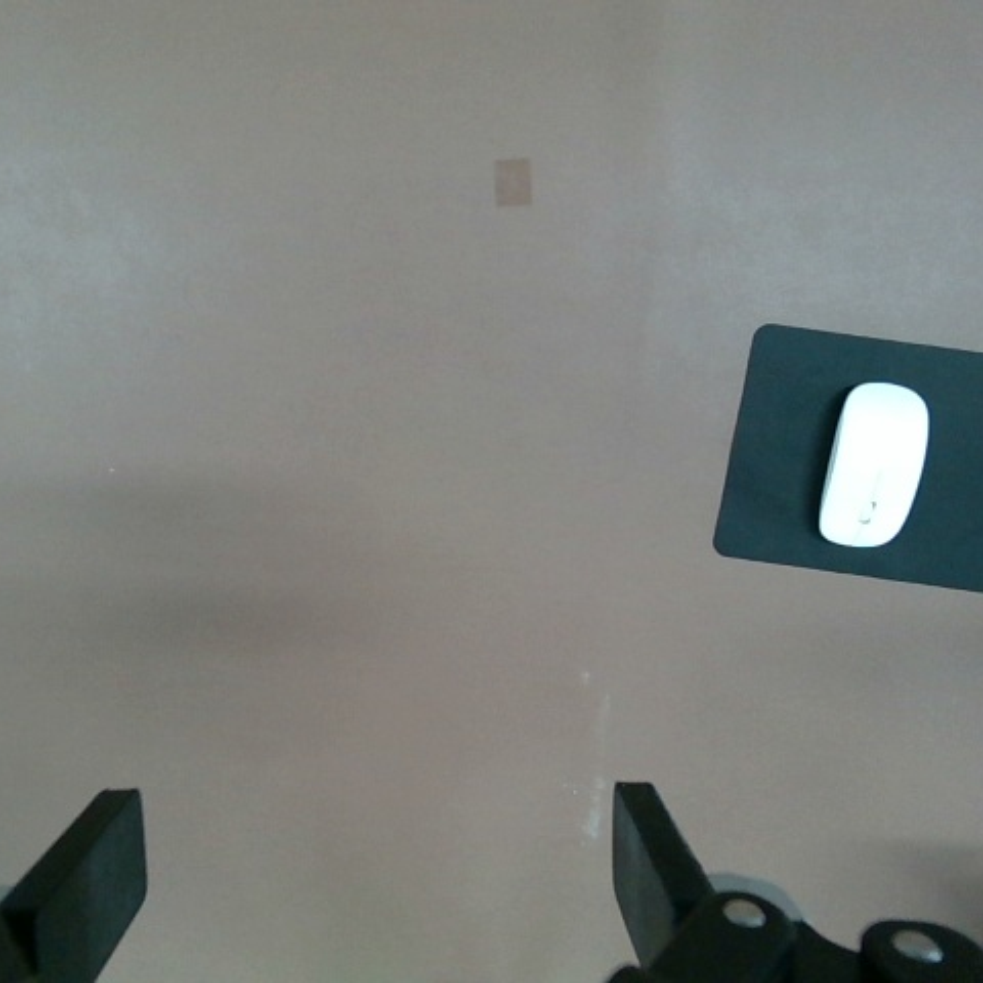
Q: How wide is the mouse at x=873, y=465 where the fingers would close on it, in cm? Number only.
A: 5.9
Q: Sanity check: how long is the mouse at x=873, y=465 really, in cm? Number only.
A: 11.0
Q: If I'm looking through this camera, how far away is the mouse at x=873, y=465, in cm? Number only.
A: 52.2
